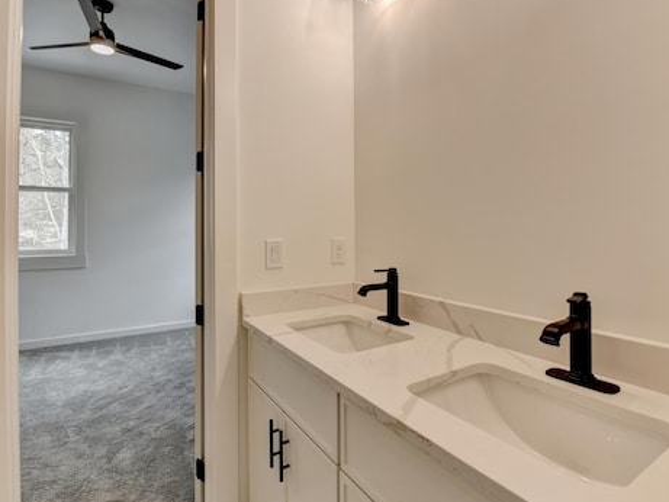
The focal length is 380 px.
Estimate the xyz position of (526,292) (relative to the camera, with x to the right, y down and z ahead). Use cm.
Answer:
(56, 12, 107)

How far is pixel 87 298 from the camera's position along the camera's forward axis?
4.05m

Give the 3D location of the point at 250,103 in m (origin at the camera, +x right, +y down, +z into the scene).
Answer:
(-0.33, -0.59, 1.51)

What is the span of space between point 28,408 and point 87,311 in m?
1.57

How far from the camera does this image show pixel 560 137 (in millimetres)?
957

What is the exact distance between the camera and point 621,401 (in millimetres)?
762

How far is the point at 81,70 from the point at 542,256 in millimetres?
4437

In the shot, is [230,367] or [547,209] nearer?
[547,209]

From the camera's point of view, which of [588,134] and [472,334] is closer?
[588,134]

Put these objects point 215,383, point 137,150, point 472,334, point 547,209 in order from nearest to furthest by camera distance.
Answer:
1. point 547,209
2. point 472,334
3. point 215,383
4. point 137,150

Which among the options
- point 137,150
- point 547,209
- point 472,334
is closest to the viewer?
point 547,209

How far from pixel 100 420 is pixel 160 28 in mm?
2826

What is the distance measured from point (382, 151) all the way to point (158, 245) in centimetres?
355

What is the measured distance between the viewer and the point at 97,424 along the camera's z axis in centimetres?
244

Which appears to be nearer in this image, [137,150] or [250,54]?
[250,54]

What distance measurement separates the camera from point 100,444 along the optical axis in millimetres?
2221

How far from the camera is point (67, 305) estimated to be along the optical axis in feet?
13.0

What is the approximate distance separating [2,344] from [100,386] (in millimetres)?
2108

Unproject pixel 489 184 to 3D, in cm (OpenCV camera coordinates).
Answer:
(49, -21, 115)

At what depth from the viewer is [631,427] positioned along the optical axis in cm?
72

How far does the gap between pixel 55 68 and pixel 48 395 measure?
9.75ft

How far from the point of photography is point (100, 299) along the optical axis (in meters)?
4.11

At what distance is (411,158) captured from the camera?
1438 millimetres
